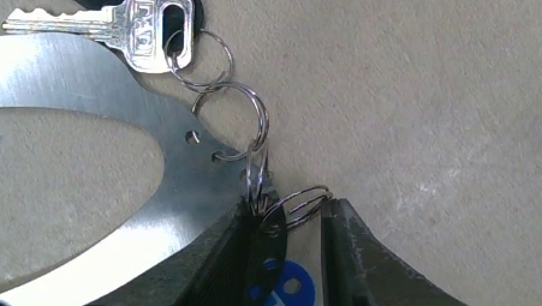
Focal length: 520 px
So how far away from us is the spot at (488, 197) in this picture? About 165 millimetres.
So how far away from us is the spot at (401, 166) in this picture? About 162 millimetres.
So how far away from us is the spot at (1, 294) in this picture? About 157 millimetres.
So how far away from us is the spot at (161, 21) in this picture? About 150 millimetres.
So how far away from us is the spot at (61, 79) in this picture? About 151 millimetres.
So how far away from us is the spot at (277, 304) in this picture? About 159 millimetres.
